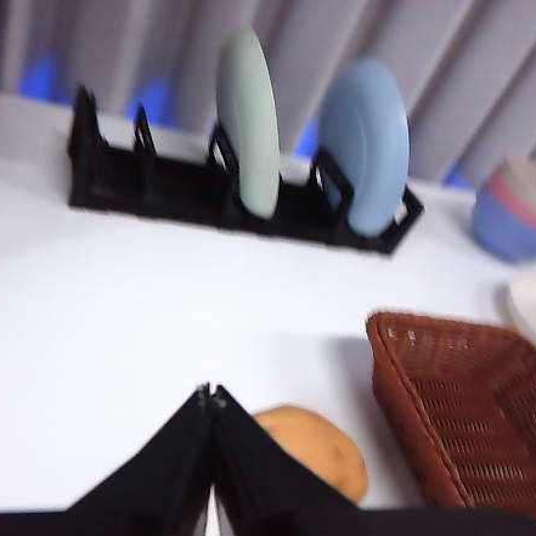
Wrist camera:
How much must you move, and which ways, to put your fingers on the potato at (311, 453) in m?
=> The potato at (311, 453) is 0.063 meters to the right, 0.144 meters down and 0.174 meters forward.
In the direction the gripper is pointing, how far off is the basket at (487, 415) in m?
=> Still 0.299 meters.
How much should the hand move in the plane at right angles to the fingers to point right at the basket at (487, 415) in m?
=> Move the gripper 0.241 meters to the right and 0.197 meters down.
